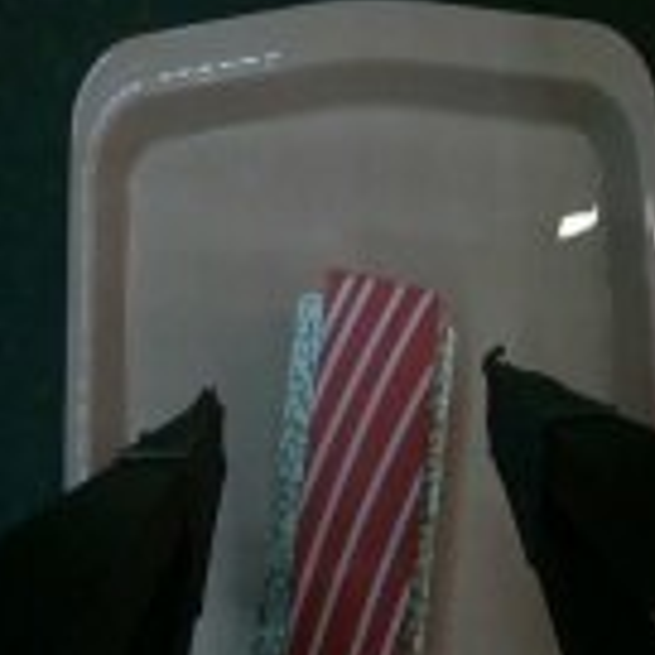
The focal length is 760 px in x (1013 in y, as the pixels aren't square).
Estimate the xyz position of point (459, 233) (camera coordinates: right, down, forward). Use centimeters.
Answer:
(3.3, -1.8, 18.9)

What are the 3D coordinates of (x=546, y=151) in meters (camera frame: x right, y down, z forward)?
(0.056, -0.033, 0.189)

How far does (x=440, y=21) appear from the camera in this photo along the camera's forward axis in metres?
0.18

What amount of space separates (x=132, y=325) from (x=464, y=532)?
0.09 meters

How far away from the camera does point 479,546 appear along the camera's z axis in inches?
7.34

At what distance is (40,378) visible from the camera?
18.9cm

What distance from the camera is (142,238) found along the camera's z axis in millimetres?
189

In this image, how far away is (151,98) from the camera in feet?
0.61

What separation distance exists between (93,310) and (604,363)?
12.7cm

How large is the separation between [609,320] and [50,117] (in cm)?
14.6

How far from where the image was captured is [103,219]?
186 millimetres

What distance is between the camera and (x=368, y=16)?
0.18 meters

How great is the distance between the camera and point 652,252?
183 millimetres

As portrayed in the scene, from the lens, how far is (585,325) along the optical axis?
18.8 centimetres

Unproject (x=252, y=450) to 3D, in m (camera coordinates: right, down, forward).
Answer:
(-0.018, 0.023, 0.188)

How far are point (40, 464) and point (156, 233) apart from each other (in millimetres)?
51

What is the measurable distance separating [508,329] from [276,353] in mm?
58

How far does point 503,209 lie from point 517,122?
17 mm
